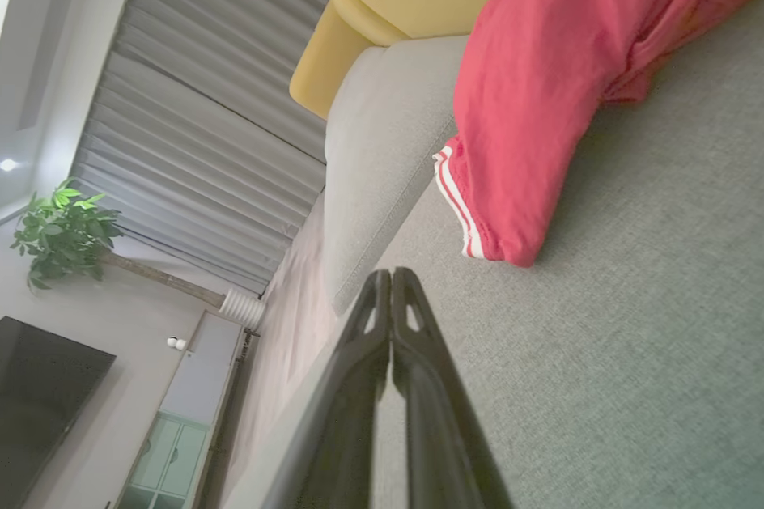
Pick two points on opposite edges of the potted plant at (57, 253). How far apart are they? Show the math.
True size ≈ 80.6 cm
Endpoints: (41, 289), (86, 195)
Size in pixels = sqrt((86 - 41)^2 + (289 - 195)^2) = 104 px
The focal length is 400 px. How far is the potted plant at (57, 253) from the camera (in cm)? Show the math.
Depth = focal length * true size / size in pixels = 400 * 80.6 / 104 = 310.0 cm
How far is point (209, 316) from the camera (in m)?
3.227
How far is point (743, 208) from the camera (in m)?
0.144
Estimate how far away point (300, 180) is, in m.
4.063
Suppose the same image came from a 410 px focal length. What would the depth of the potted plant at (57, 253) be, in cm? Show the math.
Depth = focal length * true size / size in pixels = 410 * 80.6 / 104 = 317.8 cm
